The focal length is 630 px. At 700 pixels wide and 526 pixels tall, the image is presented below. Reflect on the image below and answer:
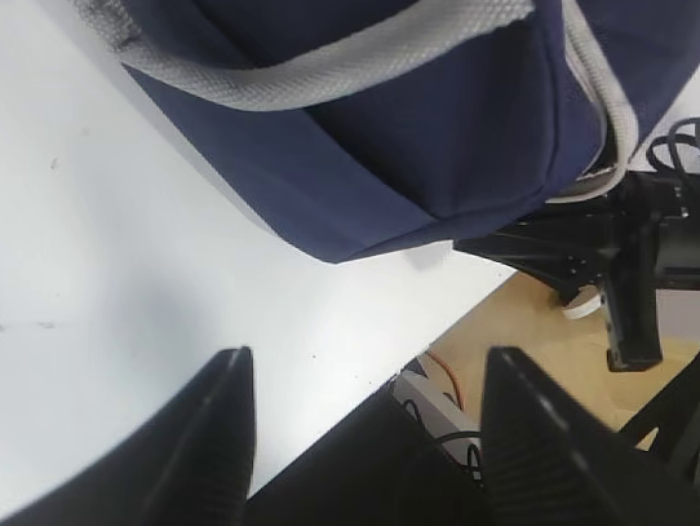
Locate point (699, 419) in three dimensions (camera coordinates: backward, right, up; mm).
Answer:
(-524, 284, -126)

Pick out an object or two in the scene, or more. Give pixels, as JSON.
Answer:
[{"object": "bag", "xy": [371, 79]}]

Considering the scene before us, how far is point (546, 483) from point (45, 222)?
272 mm

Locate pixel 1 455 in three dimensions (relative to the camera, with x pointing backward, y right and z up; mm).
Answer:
(-294, -155, -86)

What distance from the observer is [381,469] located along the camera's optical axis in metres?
0.70

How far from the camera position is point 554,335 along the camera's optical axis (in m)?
1.39

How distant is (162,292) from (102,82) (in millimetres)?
106

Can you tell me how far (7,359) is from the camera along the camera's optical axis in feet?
0.96

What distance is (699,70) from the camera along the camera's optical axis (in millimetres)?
489

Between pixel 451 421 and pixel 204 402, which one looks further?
pixel 451 421

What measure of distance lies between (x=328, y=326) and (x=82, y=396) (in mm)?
128

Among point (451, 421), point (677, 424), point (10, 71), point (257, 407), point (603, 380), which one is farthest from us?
point (603, 380)

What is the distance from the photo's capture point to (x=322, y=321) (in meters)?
0.36

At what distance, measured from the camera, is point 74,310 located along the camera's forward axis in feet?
0.99

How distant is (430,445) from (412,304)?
0.39 meters

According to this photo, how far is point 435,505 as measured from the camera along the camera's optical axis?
67.8 centimetres

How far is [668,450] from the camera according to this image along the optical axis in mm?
525

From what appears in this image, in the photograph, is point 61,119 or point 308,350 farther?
point 308,350
